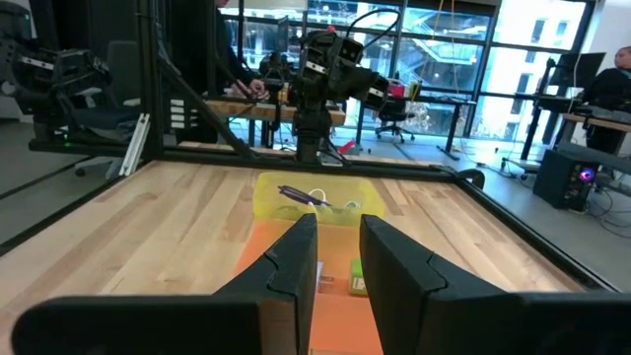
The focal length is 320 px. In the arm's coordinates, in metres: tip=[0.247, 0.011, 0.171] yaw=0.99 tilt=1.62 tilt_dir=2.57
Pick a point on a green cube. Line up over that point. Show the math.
Green cube: at (353, 287)
Going straight down, the gripper lands: below the picture
Error right in the picture ≈ 0.044 m
Error up in the picture ≈ 0.214 m
Picture right, in the arm's axes = (cos(yaw), sin(yaw)) = (cos(0.99), sin(0.99)) = (0.549, 0.836)
Picture up, in the arm's axes = (-sin(yaw), cos(yaw)) = (-0.836, 0.549)
Move = error right * picture right + error up * picture up = 0.044 * (0.549, 0.836) + 0.214 * (-0.836, 0.549) = (-0.155, 0.154) m
Goal = tip + move = (0.247, 0.011) + (-0.155, 0.154) = (0.092, 0.165) m
Distance to move = sqrt((-0.155)^2 + 0.154^2) = 0.218 m
Lined up already (within 0.02 m)? 0.218 >= 0.02, so no
